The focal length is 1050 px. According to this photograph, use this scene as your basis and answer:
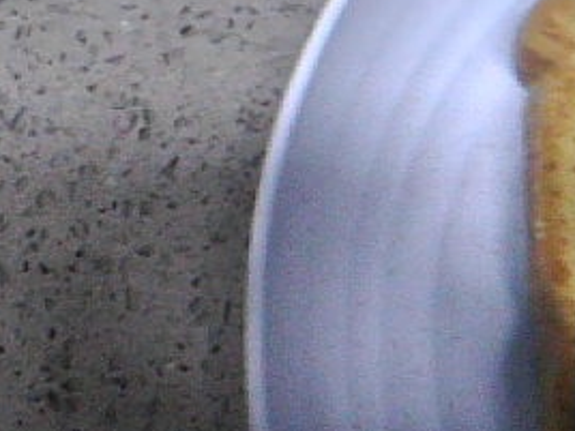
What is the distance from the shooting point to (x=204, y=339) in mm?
185

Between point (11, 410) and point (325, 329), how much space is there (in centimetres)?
5.6

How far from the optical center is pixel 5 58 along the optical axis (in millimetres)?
197

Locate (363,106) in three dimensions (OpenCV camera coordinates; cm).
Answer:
(1.3, -1.8, 17.6)

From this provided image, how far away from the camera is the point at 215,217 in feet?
0.625

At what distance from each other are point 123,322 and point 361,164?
5.0 centimetres

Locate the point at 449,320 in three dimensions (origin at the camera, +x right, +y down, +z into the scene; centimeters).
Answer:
(2.8, 1.8, 18.3)

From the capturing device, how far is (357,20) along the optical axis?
169 millimetres

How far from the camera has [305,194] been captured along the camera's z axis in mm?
166

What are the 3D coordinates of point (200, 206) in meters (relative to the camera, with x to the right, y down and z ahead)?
(-0.016, -0.002, 0.191)

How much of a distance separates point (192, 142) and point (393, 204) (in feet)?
0.129

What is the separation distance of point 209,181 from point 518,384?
6.4 centimetres

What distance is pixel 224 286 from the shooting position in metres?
0.188

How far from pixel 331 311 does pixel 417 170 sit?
32 millimetres

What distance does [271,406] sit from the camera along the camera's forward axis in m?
0.152

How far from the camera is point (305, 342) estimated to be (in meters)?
0.163

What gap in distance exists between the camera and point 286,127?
0.161 metres

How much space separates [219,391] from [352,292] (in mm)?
29
